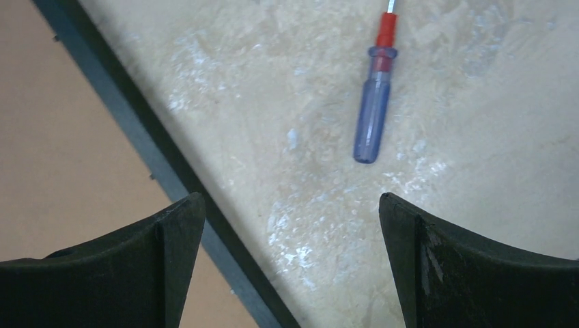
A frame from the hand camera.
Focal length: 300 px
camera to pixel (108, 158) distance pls Pixel (108, 158) lies at roughly 24.2 cm from the camera.
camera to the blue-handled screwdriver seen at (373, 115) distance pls The blue-handled screwdriver seen at (373, 115) lies at roughly 20.9 cm from the camera.
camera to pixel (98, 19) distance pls Pixel (98, 19) lies at roughly 23.6 cm from the camera.
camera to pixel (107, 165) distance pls Pixel (107, 165) lies at roughly 24.3 cm from the camera.
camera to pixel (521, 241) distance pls Pixel (521, 241) lies at roughly 23.0 cm from the camera.
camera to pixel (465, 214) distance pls Pixel (465, 214) lies at roughly 23.1 cm from the camera.
